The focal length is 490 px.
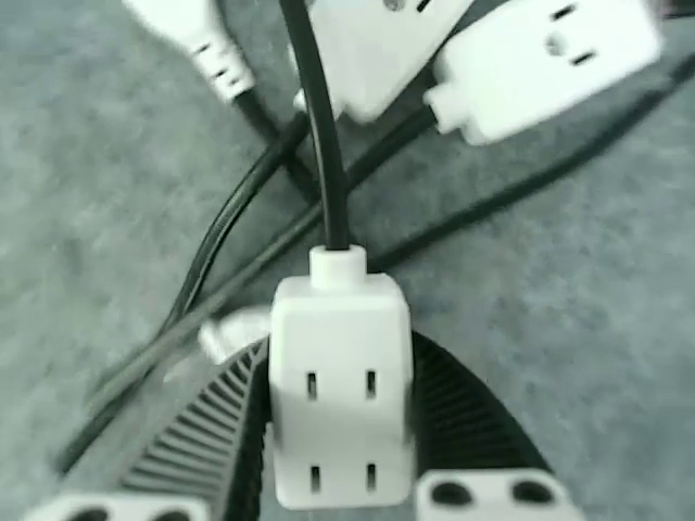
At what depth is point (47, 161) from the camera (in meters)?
0.136

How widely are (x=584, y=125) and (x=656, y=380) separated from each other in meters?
0.087

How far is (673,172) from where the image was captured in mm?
148

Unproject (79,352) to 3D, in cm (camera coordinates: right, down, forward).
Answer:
(-7.8, 2.7, 14.6)

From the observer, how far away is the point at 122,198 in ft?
0.455

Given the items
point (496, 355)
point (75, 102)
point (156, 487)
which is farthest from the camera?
point (496, 355)

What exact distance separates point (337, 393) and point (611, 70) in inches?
4.07

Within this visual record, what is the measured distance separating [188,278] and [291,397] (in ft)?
0.192

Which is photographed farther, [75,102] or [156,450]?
[75,102]

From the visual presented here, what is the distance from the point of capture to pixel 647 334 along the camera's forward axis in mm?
158

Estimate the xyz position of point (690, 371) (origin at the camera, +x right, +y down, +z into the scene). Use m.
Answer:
(0.113, 0.037, 0.161)

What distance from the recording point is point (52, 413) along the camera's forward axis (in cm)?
14.9

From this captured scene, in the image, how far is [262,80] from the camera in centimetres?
13.5

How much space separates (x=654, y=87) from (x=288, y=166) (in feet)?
0.356

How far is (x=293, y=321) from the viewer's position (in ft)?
0.326

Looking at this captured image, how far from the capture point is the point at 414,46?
0.386 ft

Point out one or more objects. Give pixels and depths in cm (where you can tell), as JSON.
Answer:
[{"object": "black cable", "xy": [315, 130]}, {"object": "white twin-outlet socket", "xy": [338, 316], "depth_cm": 9.9}]

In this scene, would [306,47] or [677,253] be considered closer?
[306,47]
